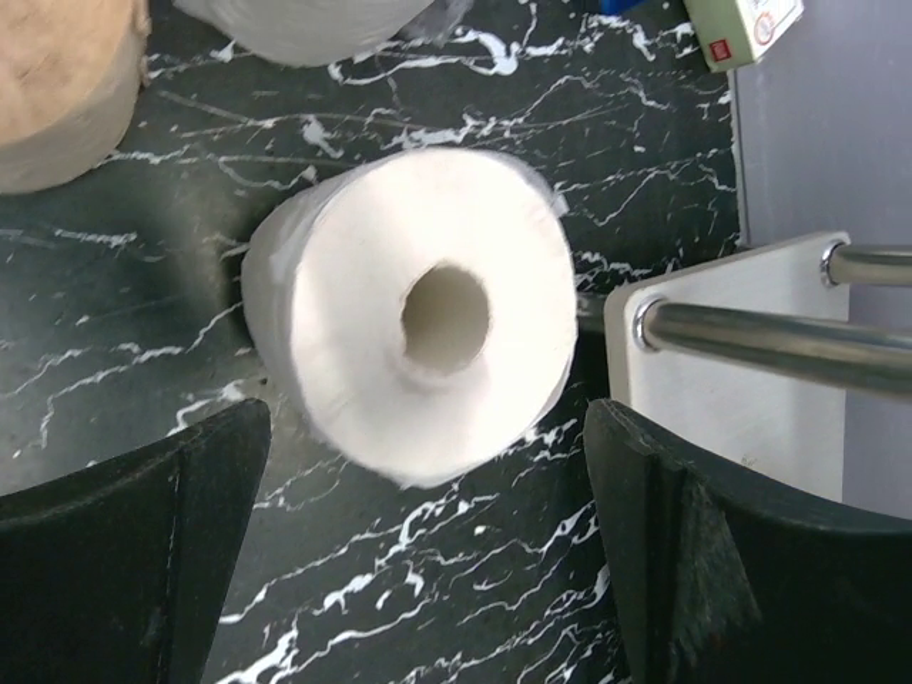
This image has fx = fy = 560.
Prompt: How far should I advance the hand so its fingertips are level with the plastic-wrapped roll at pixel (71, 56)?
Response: 5.0cm

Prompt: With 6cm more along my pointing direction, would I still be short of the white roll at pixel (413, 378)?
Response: no

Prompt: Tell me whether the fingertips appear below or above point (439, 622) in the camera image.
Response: above

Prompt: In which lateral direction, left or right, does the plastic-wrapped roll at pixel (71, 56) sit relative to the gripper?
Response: left

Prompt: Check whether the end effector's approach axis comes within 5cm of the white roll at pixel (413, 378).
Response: yes

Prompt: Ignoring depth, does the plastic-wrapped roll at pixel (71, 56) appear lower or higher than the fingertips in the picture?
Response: higher

